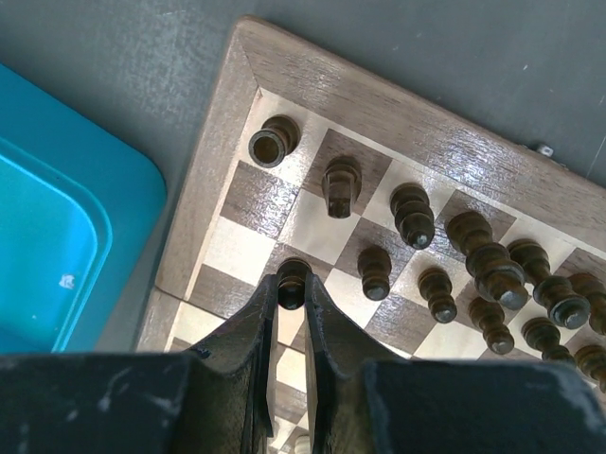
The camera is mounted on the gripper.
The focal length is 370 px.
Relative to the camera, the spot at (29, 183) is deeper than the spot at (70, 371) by 18 cm.
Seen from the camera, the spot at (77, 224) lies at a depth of 22 cm.
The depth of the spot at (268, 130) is 13 cm.
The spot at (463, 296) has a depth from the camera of 18 cm.
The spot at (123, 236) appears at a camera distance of 17 cm.
